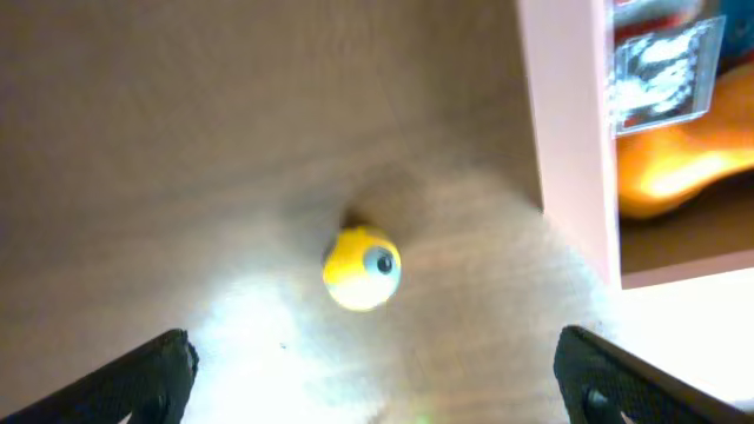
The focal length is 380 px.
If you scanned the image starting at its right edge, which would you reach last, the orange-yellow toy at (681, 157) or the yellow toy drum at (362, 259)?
The yellow toy drum
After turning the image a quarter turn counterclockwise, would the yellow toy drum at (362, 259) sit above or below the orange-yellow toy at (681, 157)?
Below
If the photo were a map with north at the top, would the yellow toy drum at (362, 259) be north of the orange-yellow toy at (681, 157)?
No
